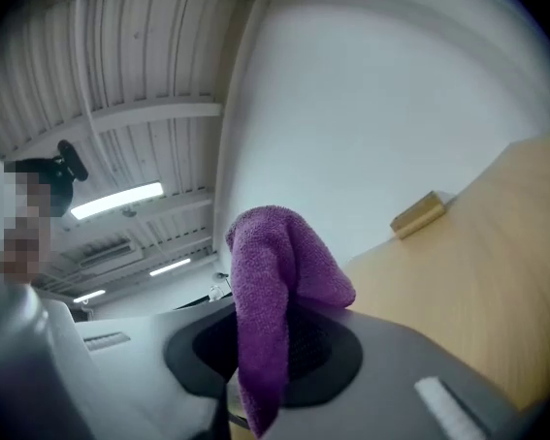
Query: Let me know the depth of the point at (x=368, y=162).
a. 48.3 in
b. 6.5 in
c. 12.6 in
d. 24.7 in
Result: d
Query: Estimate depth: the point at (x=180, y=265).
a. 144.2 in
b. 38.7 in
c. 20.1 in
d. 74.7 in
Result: a
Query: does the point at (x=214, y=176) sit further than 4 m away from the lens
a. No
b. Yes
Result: a
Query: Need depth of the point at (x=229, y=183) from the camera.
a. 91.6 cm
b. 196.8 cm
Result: b
